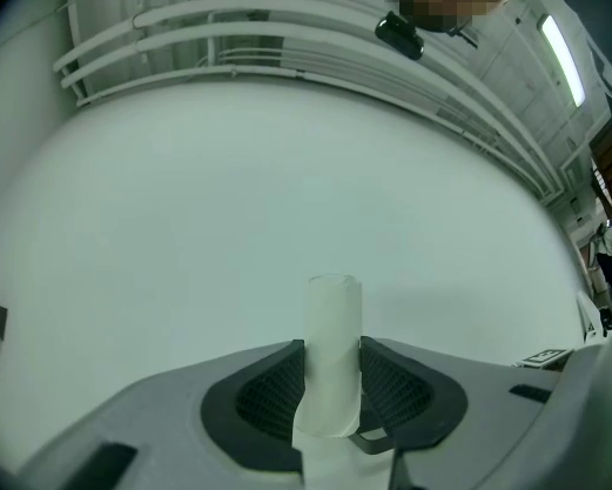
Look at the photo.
I'd like the distance from the camera to the plain white wall seen at (180,246). Round it.
0.31 m
Depth check: is the point at (234,111) in front of the bare cardboard tube seen at (334,321) from the camera's point of view?
no
depth of the point at (333,175) relative to the point at (424,287), how much more
Round it.
0.13 m
Is the point at (177,129) or the point at (270,249) the nearer one?
the point at (270,249)
What's the camera depth reading for the point at (324,192)? Round it.
0.44 m
The point at (213,173) — depth? Round it.
0.41 m
